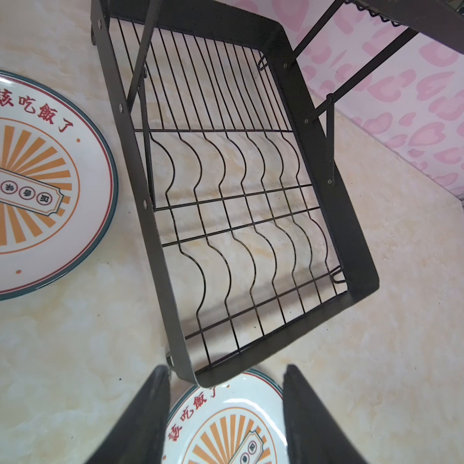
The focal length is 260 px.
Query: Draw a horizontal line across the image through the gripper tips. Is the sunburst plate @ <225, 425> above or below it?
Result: Below.
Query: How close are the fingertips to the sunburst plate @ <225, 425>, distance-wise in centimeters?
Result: Approx. 22.7 cm.
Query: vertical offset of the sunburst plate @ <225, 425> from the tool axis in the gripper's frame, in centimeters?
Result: Down: 20.7 cm.
